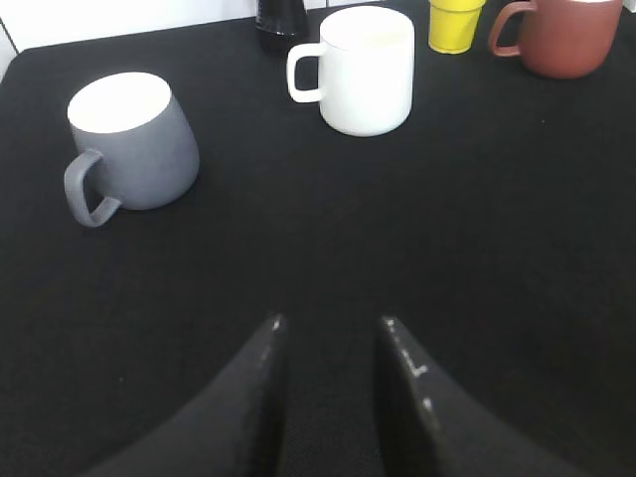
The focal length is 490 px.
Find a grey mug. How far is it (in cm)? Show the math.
Pixel: (127, 144)
Opposite edges: (102, 77), (144, 209)
Size in the image = √((144 − 102)² + (209 − 77)²) = 139 px
Actual size ≈ 10.8 cm
Depth = focal length × actual size ÷ size in the image = 490 × 10.8 ÷ 139 = 38.1 cm
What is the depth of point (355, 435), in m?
0.27
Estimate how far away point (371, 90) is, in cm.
43.2
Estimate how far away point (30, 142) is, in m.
0.48
